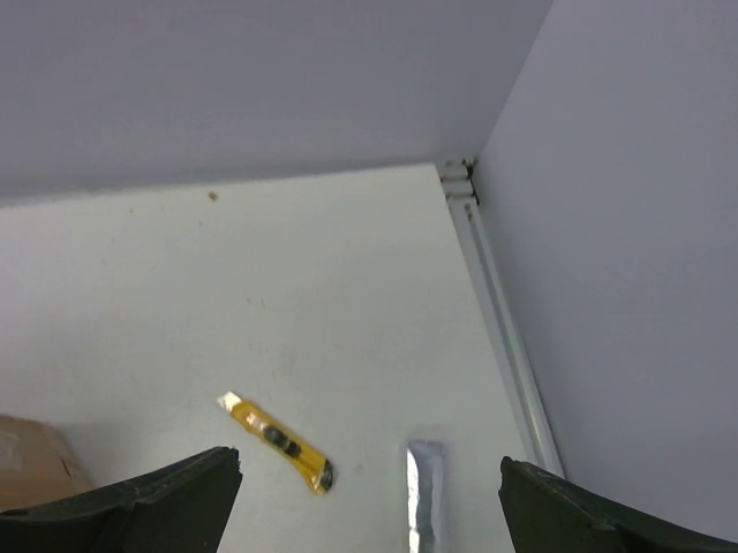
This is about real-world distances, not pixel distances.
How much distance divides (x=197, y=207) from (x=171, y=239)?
48 millimetres

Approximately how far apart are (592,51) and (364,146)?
0.888 ft

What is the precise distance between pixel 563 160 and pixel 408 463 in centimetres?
35.4

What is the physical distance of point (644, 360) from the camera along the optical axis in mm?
401

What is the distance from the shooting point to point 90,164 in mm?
545

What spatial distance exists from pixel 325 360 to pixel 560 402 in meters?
0.269

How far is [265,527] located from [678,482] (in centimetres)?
37.5

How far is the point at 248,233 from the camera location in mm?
531

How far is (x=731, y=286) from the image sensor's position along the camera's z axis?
308mm

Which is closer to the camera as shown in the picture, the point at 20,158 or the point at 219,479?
the point at 219,479

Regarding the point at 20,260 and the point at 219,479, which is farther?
the point at 20,260

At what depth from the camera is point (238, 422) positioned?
465 millimetres

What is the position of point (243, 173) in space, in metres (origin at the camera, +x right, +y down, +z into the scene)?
(-0.151, -0.125, 0.558)

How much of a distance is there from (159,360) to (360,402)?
218 millimetres

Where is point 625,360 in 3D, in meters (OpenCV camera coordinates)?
(0.245, 0.081, 0.427)

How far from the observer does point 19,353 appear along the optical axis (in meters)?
0.470

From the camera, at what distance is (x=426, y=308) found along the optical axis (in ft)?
1.703

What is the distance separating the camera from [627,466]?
445 mm

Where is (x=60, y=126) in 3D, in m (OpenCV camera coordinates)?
(-0.348, -0.170, 0.511)

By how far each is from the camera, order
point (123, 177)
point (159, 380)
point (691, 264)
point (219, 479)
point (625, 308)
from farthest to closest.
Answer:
point (123, 177), point (159, 380), point (625, 308), point (691, 264), point (219, 479)

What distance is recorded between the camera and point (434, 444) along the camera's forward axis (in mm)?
472

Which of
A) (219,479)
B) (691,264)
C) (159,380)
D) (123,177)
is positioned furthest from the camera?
(123,177)

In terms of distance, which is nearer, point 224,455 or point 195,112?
point 224,455
